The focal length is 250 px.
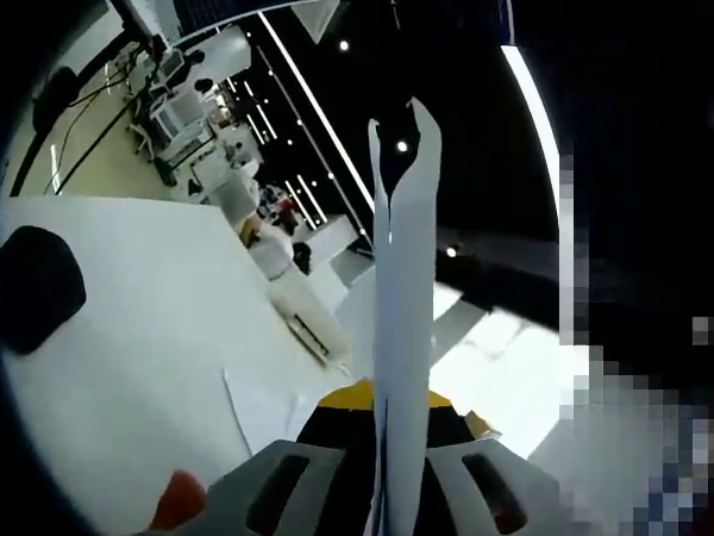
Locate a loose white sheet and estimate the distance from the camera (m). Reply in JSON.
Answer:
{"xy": [262, 406], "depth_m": 0.280}

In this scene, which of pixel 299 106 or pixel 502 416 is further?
pixel 299 106

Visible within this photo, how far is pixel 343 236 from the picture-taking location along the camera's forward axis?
5.651m

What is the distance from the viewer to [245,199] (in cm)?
219.4

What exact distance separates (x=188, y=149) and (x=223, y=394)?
3.711 metres

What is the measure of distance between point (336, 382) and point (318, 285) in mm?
485

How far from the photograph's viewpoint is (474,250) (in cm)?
332.5

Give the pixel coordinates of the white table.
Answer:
[143, 337]

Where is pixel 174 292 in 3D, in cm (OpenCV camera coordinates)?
(-23.7, 3.1, 26.0)

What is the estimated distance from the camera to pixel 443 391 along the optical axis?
2.783 meters

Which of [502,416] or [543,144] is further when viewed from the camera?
[502,416]

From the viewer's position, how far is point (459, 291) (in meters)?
4.171

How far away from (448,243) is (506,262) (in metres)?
1.072

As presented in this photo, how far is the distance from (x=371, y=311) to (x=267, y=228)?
3.665 feet

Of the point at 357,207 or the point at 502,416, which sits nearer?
the point at 502,416

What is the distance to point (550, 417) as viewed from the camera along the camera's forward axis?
1.660m

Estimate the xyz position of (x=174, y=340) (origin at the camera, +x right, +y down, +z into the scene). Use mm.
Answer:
(-192, 74, 203)

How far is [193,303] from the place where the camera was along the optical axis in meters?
0.297

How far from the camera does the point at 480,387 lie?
2528mm
